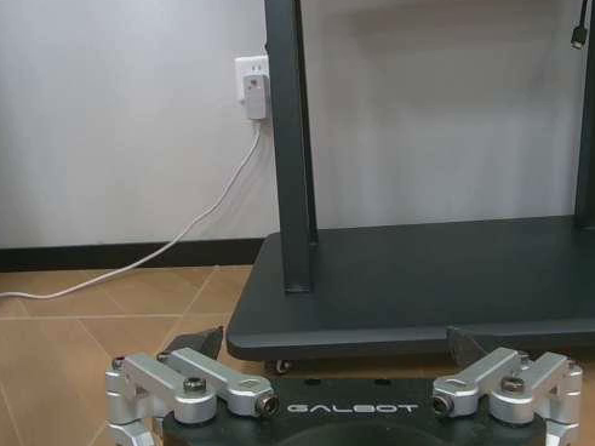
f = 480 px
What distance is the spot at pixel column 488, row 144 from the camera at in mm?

925 millimetres

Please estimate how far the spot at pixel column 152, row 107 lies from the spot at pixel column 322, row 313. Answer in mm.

607 millimetres

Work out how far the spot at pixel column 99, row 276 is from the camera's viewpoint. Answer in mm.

1040 millimetres

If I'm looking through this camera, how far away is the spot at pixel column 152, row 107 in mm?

988 millimetres

